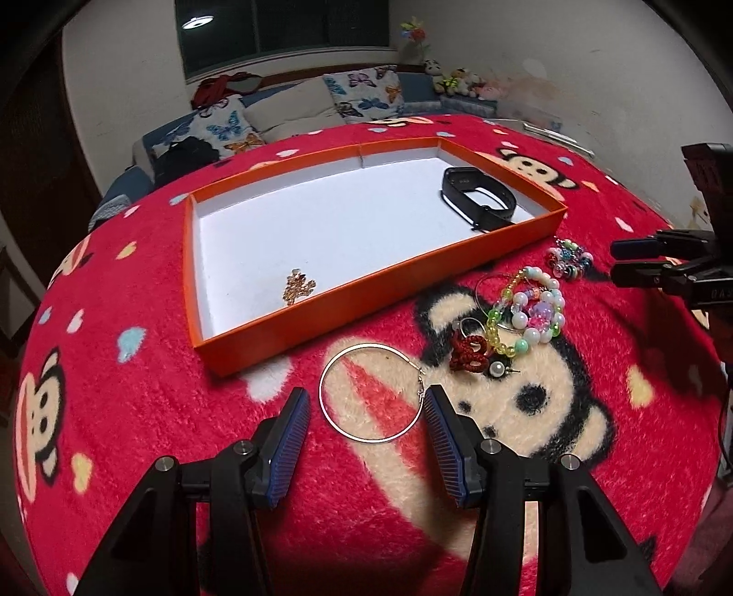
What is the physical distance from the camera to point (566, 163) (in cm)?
34.2

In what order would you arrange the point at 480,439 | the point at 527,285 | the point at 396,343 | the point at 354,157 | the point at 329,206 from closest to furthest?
1. the point at 480,439
2. the point at 396,343
3. the point at 527,285
4. the point at 329,206
5. the point at 354,157

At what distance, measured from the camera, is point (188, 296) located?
12.6cm

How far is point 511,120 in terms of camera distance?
1.929ft

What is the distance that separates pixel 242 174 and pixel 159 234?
0.377ft

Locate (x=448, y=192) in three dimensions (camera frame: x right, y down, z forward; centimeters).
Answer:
(7.2, -11.2, 22.3)

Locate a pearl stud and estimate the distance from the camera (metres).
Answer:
(495,367), 0.129 metres

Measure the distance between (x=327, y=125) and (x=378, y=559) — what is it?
1.880 metres

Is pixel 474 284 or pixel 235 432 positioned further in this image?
pixel 474 284

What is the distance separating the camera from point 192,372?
0.135m

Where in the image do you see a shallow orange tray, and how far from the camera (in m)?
(294, 327), 0.129 m

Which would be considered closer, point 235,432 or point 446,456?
point 446,456

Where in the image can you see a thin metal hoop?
(372,393)

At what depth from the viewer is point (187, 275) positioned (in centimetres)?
13.7

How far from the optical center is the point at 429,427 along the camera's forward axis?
107 millimetres

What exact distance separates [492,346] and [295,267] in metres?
0.129

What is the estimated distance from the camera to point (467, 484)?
0.064m

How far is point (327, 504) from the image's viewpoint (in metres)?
0.097

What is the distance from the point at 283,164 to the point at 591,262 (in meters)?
0.304

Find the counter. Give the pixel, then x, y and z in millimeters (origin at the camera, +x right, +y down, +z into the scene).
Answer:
[137,403], at (-138, 50, 121)

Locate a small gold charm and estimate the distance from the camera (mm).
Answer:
(298, 284), 168 mm

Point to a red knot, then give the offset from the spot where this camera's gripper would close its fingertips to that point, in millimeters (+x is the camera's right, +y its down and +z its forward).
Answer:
[468,355], offset (47, -18, -6)

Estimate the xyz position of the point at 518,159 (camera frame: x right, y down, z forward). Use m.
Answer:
(0.228, -0.241, 0.328)
